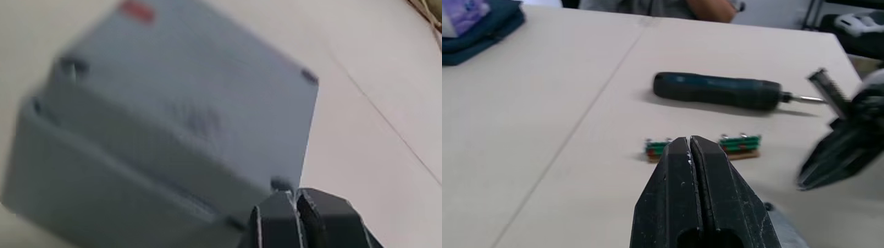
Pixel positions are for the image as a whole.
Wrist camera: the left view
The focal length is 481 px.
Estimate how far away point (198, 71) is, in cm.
13.4
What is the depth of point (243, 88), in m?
0.142
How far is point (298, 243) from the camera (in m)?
0.076
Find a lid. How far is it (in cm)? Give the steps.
Location: (206, 71)
Endpoints: (88, 34), (299, 172)
Size in pixels = sqrt((299 - 88)^2 + (172 - 34)^2) = 252 px
Physical size ≈ 6.5 cm
Distance = focal length * physical size / size in pixels = 481 * 6.5 / 252 = 12.4 cm
